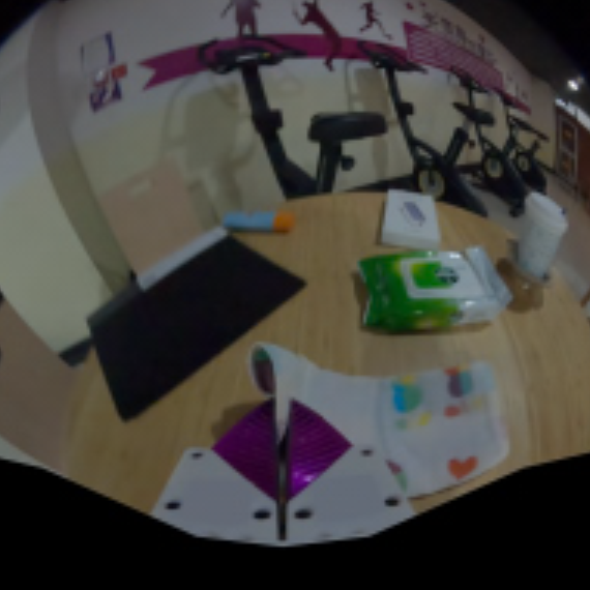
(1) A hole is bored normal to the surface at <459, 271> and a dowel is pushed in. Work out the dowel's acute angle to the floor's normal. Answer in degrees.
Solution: around 2 deg
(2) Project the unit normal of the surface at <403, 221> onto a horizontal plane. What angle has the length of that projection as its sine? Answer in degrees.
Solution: around 2 deg
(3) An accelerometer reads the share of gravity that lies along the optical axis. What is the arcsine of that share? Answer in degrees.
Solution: around 46 deg
